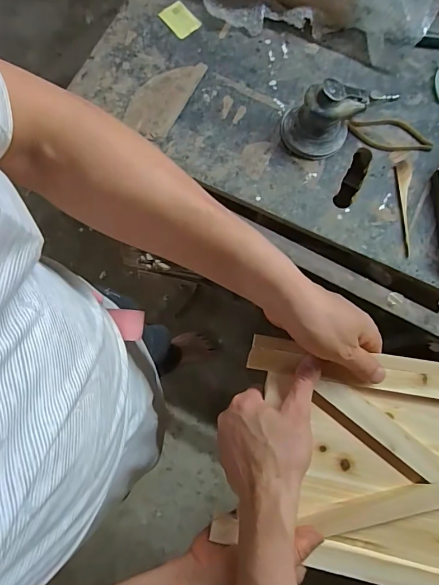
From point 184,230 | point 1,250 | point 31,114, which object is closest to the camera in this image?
point 1,250

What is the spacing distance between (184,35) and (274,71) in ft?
0.65

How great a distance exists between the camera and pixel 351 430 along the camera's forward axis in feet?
1.35

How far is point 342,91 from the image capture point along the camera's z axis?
2.011 ft

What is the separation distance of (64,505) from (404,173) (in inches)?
27.87

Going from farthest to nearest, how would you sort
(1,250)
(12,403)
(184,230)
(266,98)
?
(266,98)
(184,230)
(12,403)
(1,250)

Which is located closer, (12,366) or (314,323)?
(12,366)

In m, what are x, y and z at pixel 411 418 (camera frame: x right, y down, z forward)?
(0.203, 0.134, 0.412)

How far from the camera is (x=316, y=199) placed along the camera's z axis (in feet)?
2.25

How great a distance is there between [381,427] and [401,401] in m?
0.04

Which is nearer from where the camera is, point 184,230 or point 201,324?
point 184,230

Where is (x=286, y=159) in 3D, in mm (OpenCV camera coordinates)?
(121, -242, 704)

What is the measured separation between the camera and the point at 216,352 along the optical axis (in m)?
1.39

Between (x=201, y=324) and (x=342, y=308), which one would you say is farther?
(x=201, y=324)

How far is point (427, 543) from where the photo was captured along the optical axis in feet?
1.37

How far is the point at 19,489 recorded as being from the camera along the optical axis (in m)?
0.23

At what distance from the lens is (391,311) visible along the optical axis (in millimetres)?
664

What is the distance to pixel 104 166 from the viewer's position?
289 mm

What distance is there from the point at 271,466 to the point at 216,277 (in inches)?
6.92

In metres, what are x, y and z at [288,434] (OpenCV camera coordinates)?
(0.062, 0.128, 0.351)

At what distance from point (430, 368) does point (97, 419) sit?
335 millimetres

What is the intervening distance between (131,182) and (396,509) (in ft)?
1.36

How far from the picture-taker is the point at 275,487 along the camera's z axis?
1.090ft
